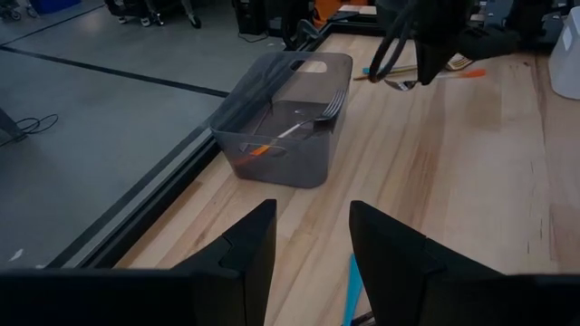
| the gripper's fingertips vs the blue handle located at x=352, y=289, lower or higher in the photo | higher |
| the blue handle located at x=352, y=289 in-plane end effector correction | right 43 millimetres, down 137 millimetres |
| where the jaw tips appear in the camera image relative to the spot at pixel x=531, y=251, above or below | above |
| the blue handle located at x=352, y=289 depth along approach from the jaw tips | 111 millimetres |
